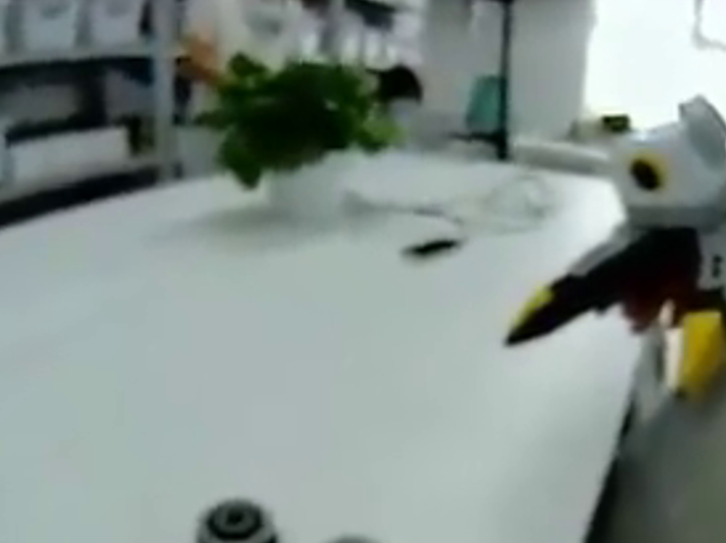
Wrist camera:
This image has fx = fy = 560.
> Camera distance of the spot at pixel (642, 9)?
Somewhere near 441.0 cm.
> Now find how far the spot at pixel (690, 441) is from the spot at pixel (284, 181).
About 80.3 cm.
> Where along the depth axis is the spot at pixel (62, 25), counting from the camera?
About 196.9 cm.
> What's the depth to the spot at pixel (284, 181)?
Depth: 98.2 cm.
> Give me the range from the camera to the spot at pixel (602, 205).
Roughly 136.5 cm from the viewpoint.
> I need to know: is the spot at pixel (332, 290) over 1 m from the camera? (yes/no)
No
